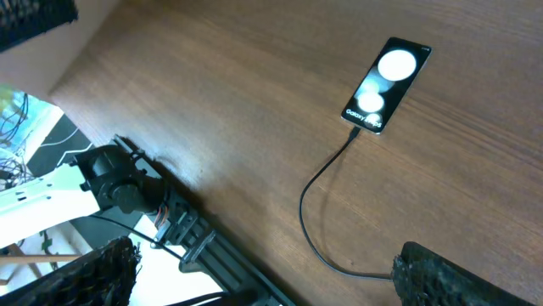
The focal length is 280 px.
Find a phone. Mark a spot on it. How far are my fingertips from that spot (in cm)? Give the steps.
Where the fingertips would meet: at (268, 253), depth ≈ 9.5 cm
Phone: at (400, 60), depth ≈ 44.3 cm
Ahead = object depth − fingertip depth = 44.3 − 9.5 = 34.8 cm
Right of the fingertips ≈ 21.3 cm
Down from the fingertips ≈ -18.3 cm
Distance = √(ahead² + right² + down²) = √(34.8² + 21.3² + (-18.3)²) = 44.7 cm
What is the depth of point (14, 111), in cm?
200.3
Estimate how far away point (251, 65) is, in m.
0.550
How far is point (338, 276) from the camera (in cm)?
38.2
